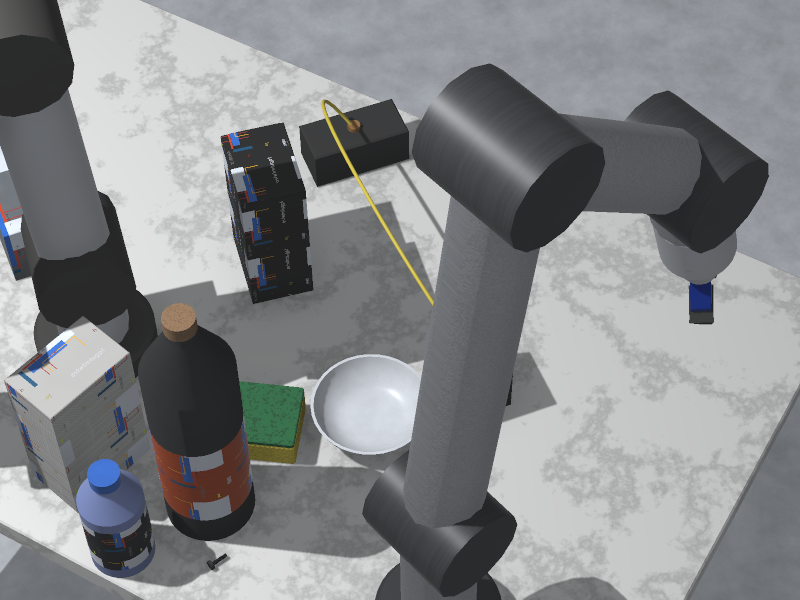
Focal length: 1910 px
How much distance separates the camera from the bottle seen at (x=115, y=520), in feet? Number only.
5.8
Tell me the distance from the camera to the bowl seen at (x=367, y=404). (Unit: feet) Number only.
6.4
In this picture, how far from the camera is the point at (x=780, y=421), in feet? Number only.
6.4
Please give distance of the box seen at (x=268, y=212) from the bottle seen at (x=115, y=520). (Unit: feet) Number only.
1.2
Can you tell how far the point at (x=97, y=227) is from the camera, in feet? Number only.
6.0
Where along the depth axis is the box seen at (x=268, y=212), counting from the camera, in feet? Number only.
6.3
